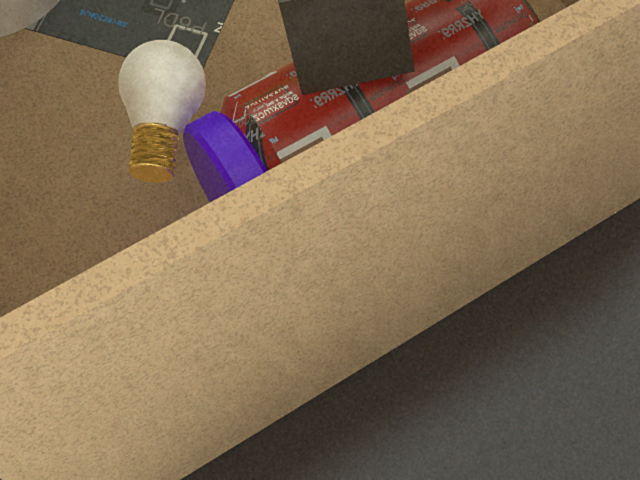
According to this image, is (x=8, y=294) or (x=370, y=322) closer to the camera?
(x=370, y=322)

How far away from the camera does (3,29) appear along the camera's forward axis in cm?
45.1

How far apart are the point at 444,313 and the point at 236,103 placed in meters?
0.114

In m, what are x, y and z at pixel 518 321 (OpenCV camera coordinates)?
(0.078, 0.032, 0.401)

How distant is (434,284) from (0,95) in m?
0.214

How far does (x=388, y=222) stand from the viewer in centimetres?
28.1

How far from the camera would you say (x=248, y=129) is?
0.363m

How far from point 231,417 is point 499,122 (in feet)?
0.473

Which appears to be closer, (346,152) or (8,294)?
(346,152)

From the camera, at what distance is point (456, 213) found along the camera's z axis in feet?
1.010

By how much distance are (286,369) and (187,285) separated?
10.6 cm

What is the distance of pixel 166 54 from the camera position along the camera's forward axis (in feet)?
1.205

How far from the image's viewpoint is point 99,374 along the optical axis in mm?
254

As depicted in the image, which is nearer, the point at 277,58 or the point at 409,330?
the point at 409,330

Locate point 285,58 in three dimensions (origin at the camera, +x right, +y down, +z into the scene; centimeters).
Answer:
(-1.5, -8.0, 45.1)

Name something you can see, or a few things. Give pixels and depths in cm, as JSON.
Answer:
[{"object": "bulb", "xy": [159, 104], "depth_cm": 36.6}]

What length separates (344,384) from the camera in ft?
1.280

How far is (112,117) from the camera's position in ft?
1.436
